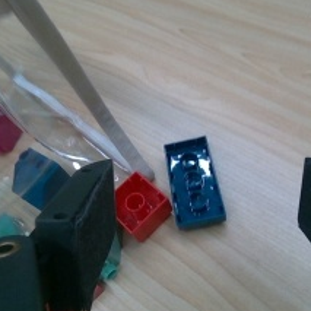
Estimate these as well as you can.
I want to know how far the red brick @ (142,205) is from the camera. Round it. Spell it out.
twenty centimetres
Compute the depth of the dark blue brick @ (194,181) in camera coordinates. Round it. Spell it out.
twenty-two centimetres
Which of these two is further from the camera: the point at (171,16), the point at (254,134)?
the point at (171,16)
